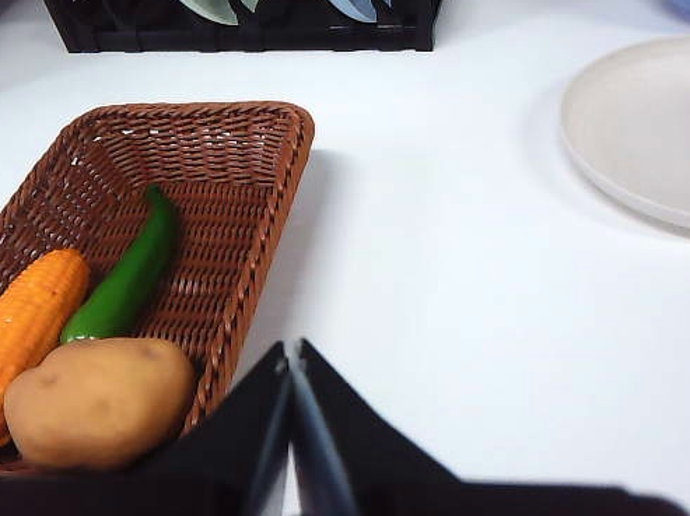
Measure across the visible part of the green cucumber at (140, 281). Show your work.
True size ≈ 3.1 cm
Opposite edges: (114, 266), (157, 292)
Size in pixels = √((157 - 114)² + (292 - 266)²) = 50 px
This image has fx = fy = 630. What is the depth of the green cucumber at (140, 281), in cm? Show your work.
Depth = focal length × true size / size in pixels = 630 × 3.1 / 50 = 39.1 cm
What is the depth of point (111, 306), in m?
0.363
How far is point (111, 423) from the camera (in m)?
0.286
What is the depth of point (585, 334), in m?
0.350
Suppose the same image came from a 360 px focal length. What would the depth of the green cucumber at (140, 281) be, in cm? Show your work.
Depth = focal length × true size / size in pixels = 360 × 3.1 / 50 = 22.3 cm
